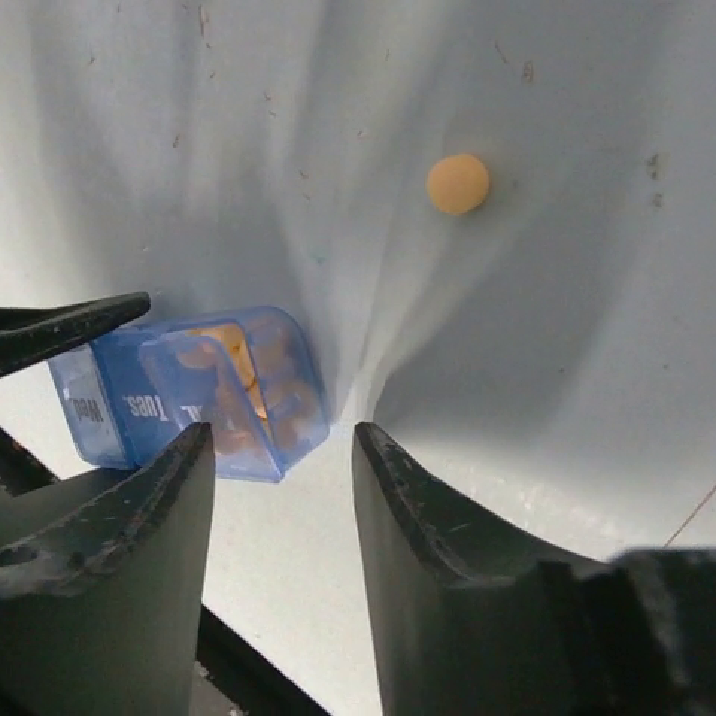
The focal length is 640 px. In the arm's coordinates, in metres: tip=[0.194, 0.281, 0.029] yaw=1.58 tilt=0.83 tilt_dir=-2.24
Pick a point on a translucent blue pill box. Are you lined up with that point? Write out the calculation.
Translucent blue pill box: at (217, 369)
Where the gripper would land if it went straight down: (283, 434)
Error right in the picture ≈ -0.014 m
Error up in the picture ≈ 0.014 m
Picture right, in the arm's axes = (cos(yaw), sin(yaw)) = (cos(1.58), sin(1.58)) = (-0.009, 1.000)
Picture up, in the arm's axes = (-sin(yaw), cos(yaw)) = (-1.000, -0.009)
Move = error right × picture right + error up × picture up = -0.014 × (-0.009, 1.000) + 0.014 × (-1.000, -0.009) = (-0.014, -0.014) m
Goal = tip + move = (0.194, 0.281) + (-0.014, -0.014) = (0.180, 0.267) m
Length of the move = √((-0.014)² + (-0.014)²) = 0.01980 m
Lined up (within 0.02 m)? 0.01980 < 0.02, so yes
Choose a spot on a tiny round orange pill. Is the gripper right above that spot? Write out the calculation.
Tiny round orange pill: at (458, 182)
Where the gripper would land if it went straight down: (283, 434)
Error right in the picture ≈ 0.034 m
Error up in the picture ≈ 0.059 m
Picture right, in the arm's axes = (cos(yaw), sin(yaw)) = (cos(1.58), sin(1.58)) = (-0.009, 1.000)
Picture up, in the arm's axes = (-sin(yaw), cos(yaw)) = (-1.000, -0.009)
Move = error right × picture right + error up × picture up = 0.034 × (-0.009, 1.000) + 0.059 × (-1.000, -0.009) = (-0.059, 0.033) m
Goal = tip + move = (0.194, 0.281) + (-0.059, 0.033) = (0.135, 0.314) m
Length of the move = √((-0.059)² + 0.033²) = 0.068 m
Lined up (within 0.02 m)? 0.068 ≥ 0.02, so no
